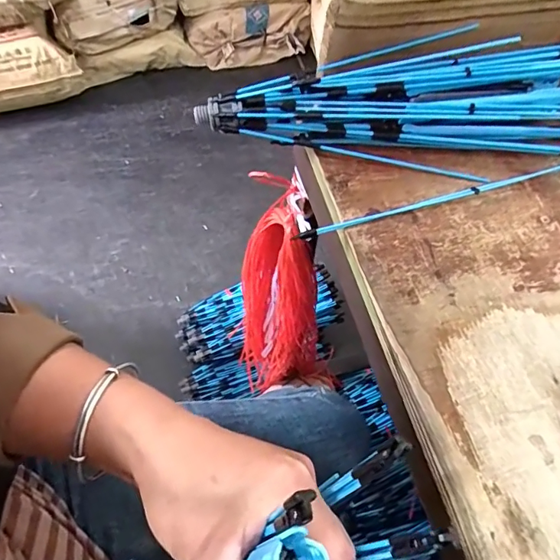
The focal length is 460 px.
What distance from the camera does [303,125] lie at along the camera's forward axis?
0.35 metres

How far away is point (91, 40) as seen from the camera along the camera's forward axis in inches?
63.82

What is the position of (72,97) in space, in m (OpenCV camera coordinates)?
(-0.751, -0.659, 1.670)

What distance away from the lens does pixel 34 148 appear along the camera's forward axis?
1534mm

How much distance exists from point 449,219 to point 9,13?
64.25 inches

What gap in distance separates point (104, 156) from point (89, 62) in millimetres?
428

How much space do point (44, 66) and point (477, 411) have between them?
5.573 ft

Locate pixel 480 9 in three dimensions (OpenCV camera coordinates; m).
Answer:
(0.156, -0.211, 0.360)

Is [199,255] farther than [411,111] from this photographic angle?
Yes

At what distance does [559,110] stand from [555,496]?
0.922 feet

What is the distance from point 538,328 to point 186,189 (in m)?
1.27

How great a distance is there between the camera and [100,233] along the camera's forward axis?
1345 millimetres

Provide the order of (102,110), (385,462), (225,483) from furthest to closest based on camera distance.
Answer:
(102,110), (385,462), (225,483)

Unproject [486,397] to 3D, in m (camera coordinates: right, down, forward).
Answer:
(0.120, 0.069, 0.270)

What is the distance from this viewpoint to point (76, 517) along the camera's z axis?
1.093 feet

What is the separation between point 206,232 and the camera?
1343 mm

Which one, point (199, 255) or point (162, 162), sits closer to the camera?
point (199, 255)

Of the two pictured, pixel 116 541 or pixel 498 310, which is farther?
pixel 116 541

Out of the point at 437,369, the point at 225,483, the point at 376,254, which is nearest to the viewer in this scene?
the point at 225,483

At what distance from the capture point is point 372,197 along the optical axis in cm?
34.5

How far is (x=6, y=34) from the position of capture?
148.0 centimetres

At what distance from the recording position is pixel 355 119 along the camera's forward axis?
35.7 cm

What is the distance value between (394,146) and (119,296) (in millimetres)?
996
